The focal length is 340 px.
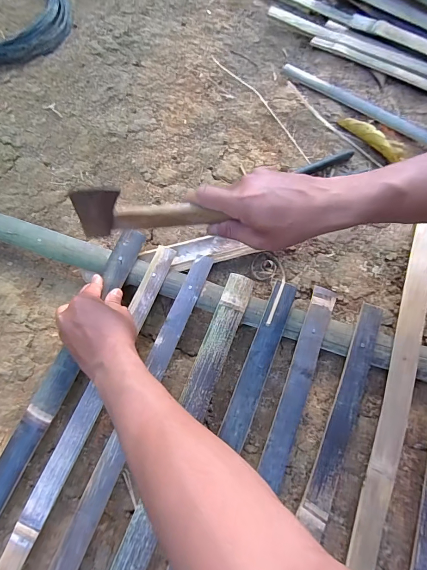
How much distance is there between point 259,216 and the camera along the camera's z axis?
343 mm

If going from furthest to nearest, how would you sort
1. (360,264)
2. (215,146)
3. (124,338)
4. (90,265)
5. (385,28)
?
1. (385,28)
2. (215,146)
3. (360,264)
4. (90,265)
5. (124,338)

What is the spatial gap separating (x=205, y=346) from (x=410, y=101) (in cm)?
56.5

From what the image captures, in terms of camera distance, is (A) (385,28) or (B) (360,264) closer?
(B) (360,264)

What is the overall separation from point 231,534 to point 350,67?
0.746 m

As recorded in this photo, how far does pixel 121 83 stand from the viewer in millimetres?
621

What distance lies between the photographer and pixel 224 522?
0.193 metres

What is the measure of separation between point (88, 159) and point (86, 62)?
9.54 inches

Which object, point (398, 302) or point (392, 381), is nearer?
point (392, 381)

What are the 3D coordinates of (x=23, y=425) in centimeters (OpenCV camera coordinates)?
(-22.6, 16.6, 38.1)

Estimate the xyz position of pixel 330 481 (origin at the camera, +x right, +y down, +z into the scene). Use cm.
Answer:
(12.5, 21.4, 39.1)

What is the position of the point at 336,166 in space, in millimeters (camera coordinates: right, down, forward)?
(193, -191, 568)

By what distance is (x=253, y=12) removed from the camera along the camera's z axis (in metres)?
0.723

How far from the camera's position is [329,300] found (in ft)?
1.533

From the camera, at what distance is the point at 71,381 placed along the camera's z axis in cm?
40.7

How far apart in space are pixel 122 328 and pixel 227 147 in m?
0.376

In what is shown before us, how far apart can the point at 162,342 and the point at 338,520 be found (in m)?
0.281

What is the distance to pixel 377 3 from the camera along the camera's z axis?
0.661 meters

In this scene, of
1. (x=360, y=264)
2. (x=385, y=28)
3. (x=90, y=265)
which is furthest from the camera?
(x=385, y=28)

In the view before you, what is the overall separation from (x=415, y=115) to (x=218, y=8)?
46.1 cm

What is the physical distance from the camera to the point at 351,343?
0.460 meters

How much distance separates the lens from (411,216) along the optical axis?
358mm
